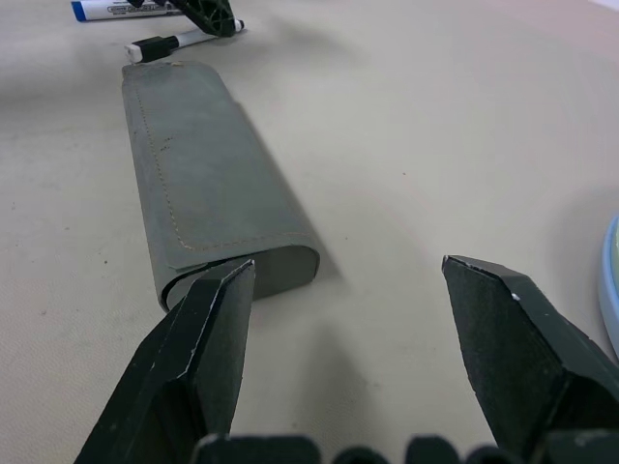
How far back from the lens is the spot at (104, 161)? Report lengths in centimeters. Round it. Approx. 21 centimetres.
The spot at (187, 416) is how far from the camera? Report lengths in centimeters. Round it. Approx. 6 centimetres.
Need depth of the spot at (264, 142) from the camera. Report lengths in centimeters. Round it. Approx. 23 centimetres.
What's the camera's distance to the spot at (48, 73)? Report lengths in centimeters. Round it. Approx. 27 centimetres.
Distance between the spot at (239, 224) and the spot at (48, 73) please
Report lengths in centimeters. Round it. Approx. 22 centimetres.
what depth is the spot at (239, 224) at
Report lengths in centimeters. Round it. Approx. 15 centimetres.
